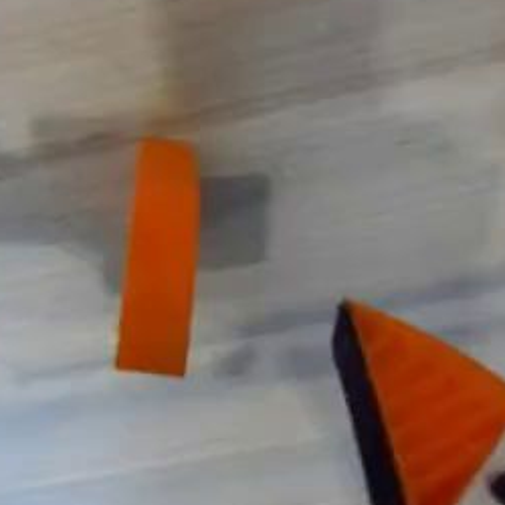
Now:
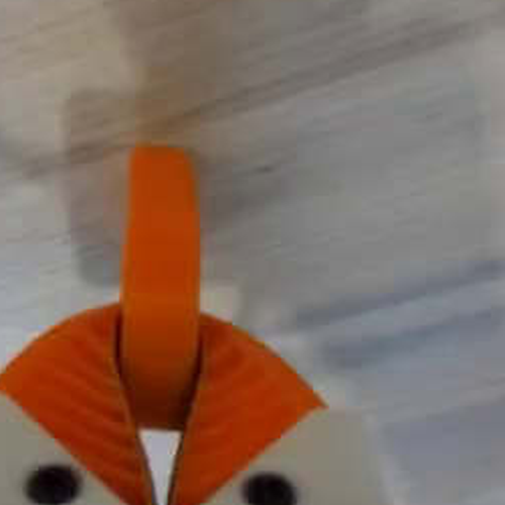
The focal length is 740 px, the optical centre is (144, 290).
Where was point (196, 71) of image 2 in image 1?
[203, 78]
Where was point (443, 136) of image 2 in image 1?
[415, 159]
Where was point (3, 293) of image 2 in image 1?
[3, 269]
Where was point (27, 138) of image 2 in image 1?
[44, 123]
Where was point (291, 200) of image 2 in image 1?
[277, 206]
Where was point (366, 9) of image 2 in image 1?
[356, 38]
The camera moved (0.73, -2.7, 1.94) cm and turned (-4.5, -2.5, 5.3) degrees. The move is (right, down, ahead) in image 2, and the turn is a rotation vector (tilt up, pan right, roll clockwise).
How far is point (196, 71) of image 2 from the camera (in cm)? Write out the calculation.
Match in image 1: (203, 78)
Lens distortion: small
With the camera's turn undone = (203, 78) rotated by (4.5, 2.5, -5.3) degrees = (214, 6)
Disparity in y = 6 - 71 = -65 px
Pixels from centre = 6 - 290 = -284 px
Depth = (focal length * move down - pixels from centre * move ahead) / disparity = (740 * (-2.7) - (-284) * 1.94) / (-65) = (-1998 - (-550.96)) / (-65) = -1447.04 / (-65) = 22.3 cm
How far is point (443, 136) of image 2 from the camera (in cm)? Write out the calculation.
Match in image 1: (415, 159)
Lens distortion: small
With the camera's turn undone = (415, 159) rotated by (4.5, 2.5, -5.3) degrees = (441, 68)
Disparity in y = 68 - 136 = -68 px
Pixels from centre = 68 - 290 = -222 px
Depth = (focal length * move down - pixels from centre * move ahead) / disparity = (740 * (-2.7) - (-222) * 1.94) / (-68) = (-1998 - (-430.68)) / (-68) = -1567.32 / (-68) = 23.0 cm
